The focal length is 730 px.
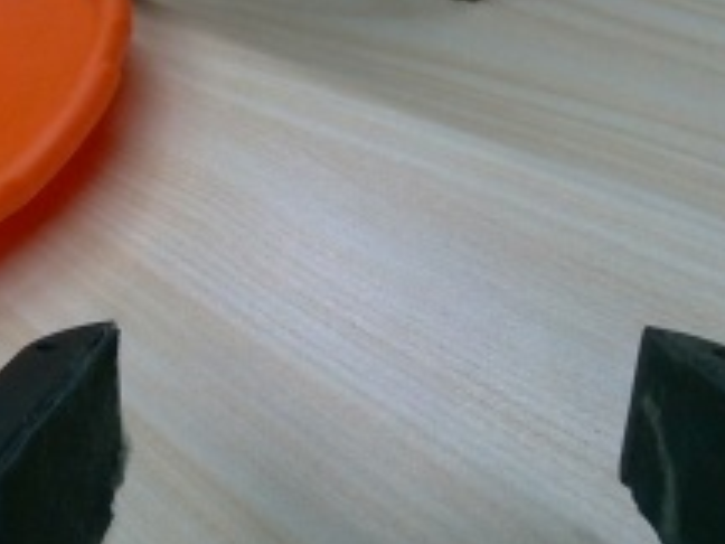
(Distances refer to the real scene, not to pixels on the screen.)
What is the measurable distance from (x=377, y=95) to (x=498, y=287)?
67 millimetres

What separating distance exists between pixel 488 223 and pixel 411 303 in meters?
0.03

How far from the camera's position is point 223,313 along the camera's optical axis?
0.531ft

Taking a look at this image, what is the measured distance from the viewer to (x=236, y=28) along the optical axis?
8.68 inches

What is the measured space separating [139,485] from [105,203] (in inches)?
3.15

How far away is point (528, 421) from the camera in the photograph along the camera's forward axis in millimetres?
137

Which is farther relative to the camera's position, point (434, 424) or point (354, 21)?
point (354, 21)

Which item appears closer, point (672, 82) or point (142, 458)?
point (142, 458)

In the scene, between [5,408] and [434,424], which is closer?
[5,408]

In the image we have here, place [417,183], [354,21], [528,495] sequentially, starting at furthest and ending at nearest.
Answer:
[354,21]
[417,183]
[528,495]

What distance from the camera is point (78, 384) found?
77 mm

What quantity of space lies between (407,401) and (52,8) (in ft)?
0.56

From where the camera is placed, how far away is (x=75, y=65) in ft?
0.68

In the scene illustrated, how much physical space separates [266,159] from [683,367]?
12.4 centimetres

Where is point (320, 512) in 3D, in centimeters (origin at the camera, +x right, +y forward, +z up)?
(-0.8, 13.3, -4.5)

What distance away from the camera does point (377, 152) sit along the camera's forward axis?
18.2 centimetres

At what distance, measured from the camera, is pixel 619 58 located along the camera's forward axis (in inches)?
7.31

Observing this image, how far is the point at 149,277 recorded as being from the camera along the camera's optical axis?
171 mm

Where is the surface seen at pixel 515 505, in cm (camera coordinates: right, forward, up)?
(2.7, 12.8, -4.1)

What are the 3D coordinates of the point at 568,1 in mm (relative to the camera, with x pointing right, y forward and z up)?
(54, 201, 71)

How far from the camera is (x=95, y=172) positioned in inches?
7.69

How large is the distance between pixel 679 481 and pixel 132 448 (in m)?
0.10

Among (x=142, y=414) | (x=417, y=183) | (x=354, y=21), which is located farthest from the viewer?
(x=354, y=21)
